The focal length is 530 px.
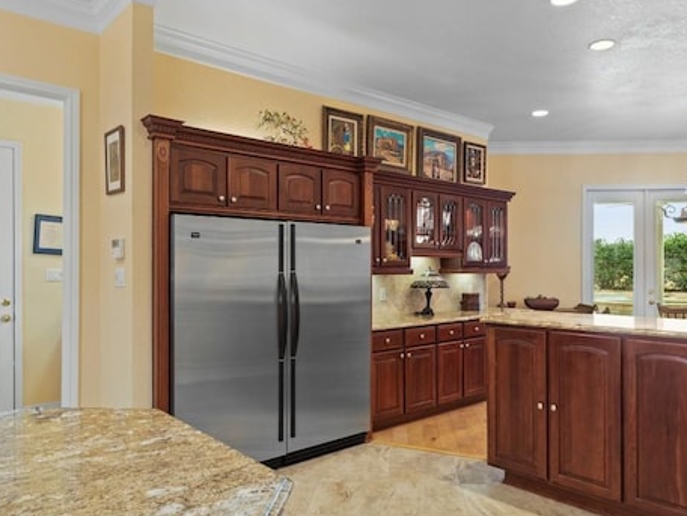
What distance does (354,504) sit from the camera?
295 cm

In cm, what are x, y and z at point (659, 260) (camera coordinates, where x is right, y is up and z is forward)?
(383, -3, 626)

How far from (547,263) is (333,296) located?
3.70 metres

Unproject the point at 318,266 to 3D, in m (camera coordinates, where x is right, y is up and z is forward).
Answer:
(-0.17, -0.06, 3.68)

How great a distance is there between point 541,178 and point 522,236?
74cm

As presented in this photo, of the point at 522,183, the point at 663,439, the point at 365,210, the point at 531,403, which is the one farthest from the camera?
the point at 522,183

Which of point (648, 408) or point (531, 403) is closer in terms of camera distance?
point (648, 408)

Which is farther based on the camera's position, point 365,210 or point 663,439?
point 365,210

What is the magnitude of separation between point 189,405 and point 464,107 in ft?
12.1

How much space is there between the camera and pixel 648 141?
623 centimetres

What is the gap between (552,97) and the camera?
185 inches

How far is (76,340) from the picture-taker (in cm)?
315

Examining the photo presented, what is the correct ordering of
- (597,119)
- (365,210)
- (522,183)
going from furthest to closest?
(522,183) > (597,119) > (365,210)

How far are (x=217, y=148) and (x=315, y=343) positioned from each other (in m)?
1.42

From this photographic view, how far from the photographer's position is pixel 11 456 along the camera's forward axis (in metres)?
1.27

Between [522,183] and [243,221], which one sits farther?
[522,183]

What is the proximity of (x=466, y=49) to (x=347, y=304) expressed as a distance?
6.47 ft

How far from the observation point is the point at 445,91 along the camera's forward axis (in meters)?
4.60

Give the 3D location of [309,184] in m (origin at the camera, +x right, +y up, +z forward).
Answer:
(-0.23, 0.51, 3.74)

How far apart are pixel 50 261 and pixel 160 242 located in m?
2.46

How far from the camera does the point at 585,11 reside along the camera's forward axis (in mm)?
3085

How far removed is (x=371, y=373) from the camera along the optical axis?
4.09 metres

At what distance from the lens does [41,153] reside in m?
4.83
